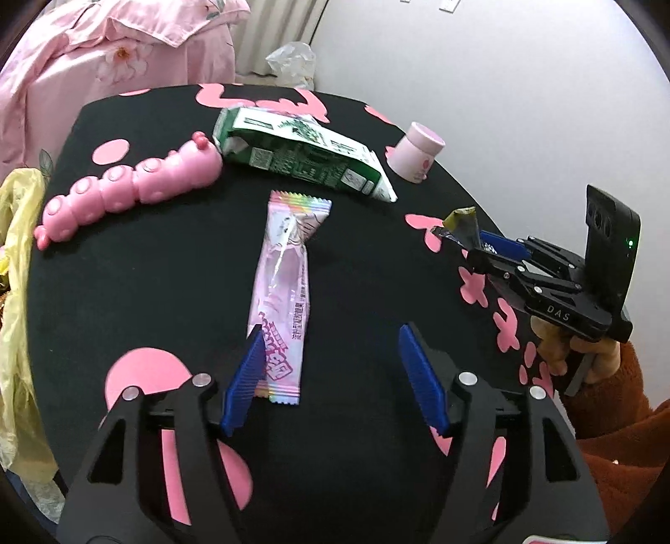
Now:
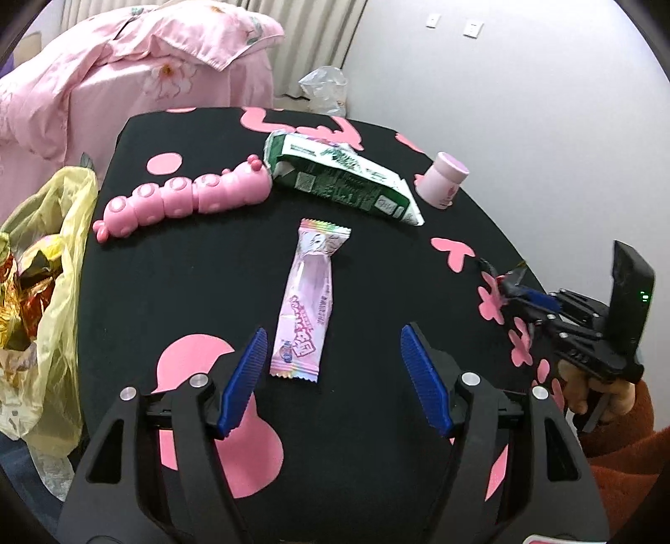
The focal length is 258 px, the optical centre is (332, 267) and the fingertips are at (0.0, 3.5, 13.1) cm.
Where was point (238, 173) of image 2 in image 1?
[183, 153]
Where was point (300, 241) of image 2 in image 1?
[267, 226]
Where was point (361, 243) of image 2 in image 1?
[331, 226]
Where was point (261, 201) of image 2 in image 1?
[211, 183]
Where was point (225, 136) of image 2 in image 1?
[178, 116]
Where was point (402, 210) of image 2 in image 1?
[372, 185]
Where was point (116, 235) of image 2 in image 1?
[55, 240]
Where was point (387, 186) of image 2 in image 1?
[354, 159]
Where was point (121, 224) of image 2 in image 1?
[59, 227]
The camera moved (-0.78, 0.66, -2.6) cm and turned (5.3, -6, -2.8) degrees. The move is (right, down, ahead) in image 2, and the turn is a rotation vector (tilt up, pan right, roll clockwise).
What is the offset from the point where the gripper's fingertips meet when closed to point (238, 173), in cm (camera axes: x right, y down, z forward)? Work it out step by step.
Match in image 1: (183, 153)
Lens distortion: too large to triangulate
Estimated depth ≈ 17.8 cm
Right of the camera ≈ -7.1 cm
Down from the camera ≈ -7.2 cm
Offset = (right, down, depth) − fingertips = (-7.1, -7.2, 17.8) − (0.0, 3.5, 13.1) = (-7.1, -10.7, 4.7) cm
Would closing now pinch that exact spot? no
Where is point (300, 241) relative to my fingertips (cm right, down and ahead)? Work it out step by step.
Match in image 1: (267, 226)
Lens distortion: too large to triangulate
Estimated depth ≈ 16.8 cm
Right of the camera = (x − centre x) × depth ÷ focal length = (300 − 332) × 16.8 ÷ 258 = -2.1 cm
Down from the camera = (y − centre y) × depth ÷ focal length = (241 − 267) × 16.8 ÷ 258 = -1.7 cm
Offset = (right, down, depth) − fingertips = (-2.1, -1.7, 16.8) − (0.0, 3.5, 13.1) = (-2.1, -5.2, 3.7) cm
Would closing now pinch that exact spot? no
